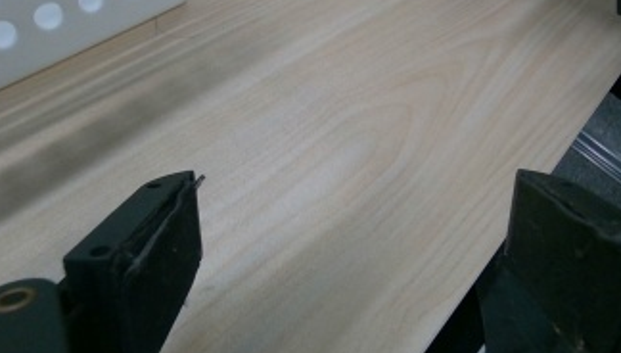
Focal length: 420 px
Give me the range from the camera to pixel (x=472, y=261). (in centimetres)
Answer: 14.6
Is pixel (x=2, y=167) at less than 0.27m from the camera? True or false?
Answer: true
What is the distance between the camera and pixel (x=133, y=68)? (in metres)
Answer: 0.158
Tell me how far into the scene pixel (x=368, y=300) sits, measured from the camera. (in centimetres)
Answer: 13.2
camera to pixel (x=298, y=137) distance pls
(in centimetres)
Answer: 15.7
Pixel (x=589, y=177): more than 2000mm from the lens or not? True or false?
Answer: false
